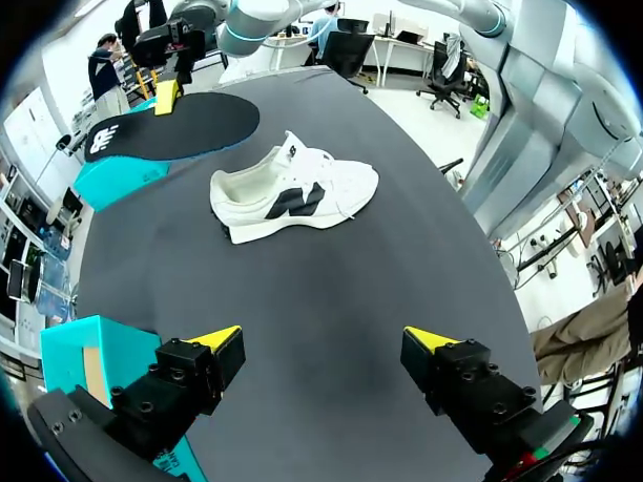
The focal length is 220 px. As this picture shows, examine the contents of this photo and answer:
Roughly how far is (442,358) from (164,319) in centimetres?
39.2

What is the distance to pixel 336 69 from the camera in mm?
1854

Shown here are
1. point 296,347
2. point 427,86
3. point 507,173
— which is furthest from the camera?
point 427,86

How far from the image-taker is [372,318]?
30.5 centimetres

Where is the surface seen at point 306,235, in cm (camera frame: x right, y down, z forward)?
(-2.5, -0.9, 37.1)

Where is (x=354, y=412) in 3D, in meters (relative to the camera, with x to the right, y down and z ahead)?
(0.045, 0.235, 0.237)

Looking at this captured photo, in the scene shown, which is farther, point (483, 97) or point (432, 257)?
point (483, 97)

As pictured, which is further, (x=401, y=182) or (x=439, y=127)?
(x=439, y=127)

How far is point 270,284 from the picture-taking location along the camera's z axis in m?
0.329

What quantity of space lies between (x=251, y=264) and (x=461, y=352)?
0.324m

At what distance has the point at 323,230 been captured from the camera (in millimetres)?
377

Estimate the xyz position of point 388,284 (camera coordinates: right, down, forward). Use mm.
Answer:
(104, 67, 332)

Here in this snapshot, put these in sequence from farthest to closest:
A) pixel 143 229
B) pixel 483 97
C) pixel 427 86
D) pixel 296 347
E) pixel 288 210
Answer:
pixel 427 86 → pixel 483 97 → pixel 143 229 → pixel 288 210 → pixel 296 347

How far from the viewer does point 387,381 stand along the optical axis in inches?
10.16

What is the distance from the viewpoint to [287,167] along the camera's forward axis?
292 millimetres

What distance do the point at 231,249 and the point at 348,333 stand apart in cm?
23.3

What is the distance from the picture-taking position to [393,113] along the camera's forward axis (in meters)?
2.015

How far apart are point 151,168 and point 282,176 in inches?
15.75

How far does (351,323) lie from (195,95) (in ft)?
1.200

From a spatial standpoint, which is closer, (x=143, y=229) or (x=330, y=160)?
(x=330, y=160)

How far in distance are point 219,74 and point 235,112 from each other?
3205 millimetres

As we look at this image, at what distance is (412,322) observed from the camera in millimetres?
300

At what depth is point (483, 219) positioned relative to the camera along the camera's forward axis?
0.666 m
